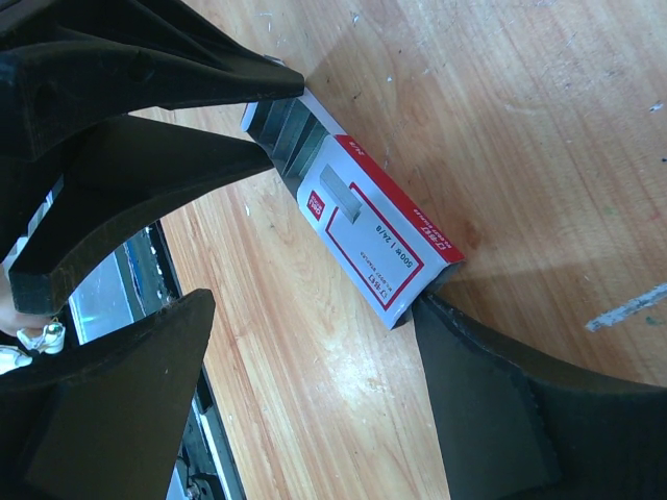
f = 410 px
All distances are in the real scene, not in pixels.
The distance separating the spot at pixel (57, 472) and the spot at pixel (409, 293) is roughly 0.106 m.
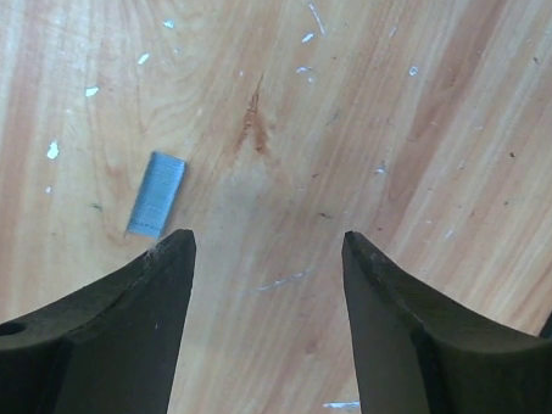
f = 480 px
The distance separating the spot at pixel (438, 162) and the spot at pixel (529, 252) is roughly 0.070 m.
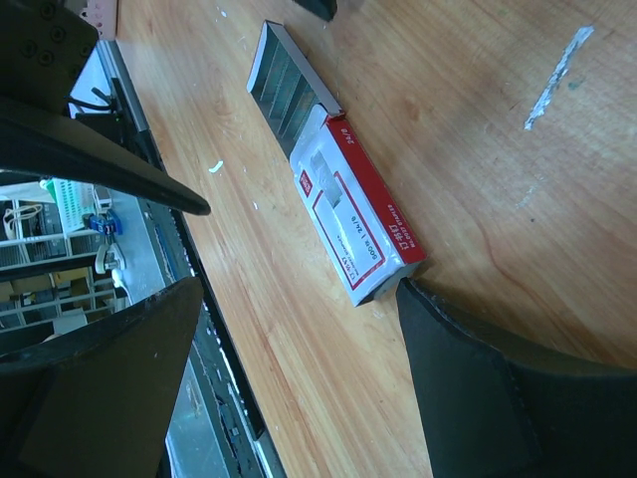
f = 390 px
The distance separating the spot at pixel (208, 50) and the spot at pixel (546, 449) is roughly 0.300 m.
